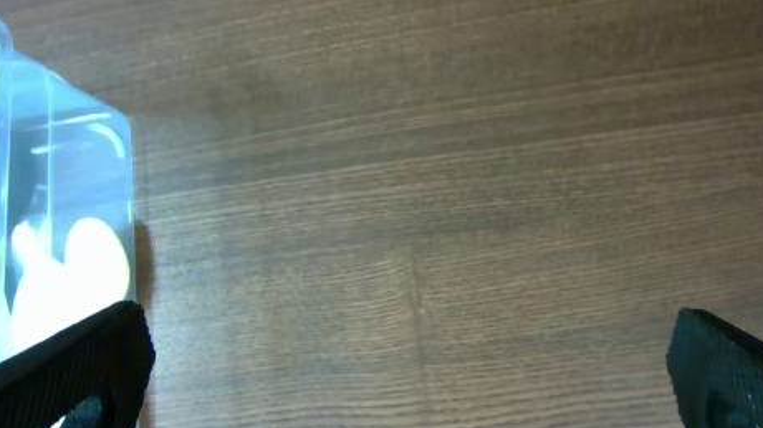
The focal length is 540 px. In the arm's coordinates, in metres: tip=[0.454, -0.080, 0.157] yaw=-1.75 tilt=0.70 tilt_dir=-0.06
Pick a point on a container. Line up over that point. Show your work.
Container: pixel (7, 146)
Going straight down, the gripper lands at: (442, 300)
Error right in the picture ≈ -0.239 m
Error up in the picture ≈ 0.078 m
Picture right, in the arm's axes = (cos(yaw), sin(yaw)) = (cos(-1.75), sin(-1.75)) = (-0.178, -0.984)
Picture up, in the arm's axes = (-sin(yaw), cos(yaw)) = (0.984, -0.178)
Move = error right · picture right + error up · picture up = -0.239 · (-0.178, -0.984) + 0.078 · (0.984, -0.178) = (0.119, 0.221) m
New position = tip + move = (0.454, -0.080) + (0.119, 0.221) = (0.573, 0.141) m
Length of the move = √(0.119² + 0.221²) = 0.251 m
Lined up already (within 0.02 m)? 0.251 ≥ 0.02, so no
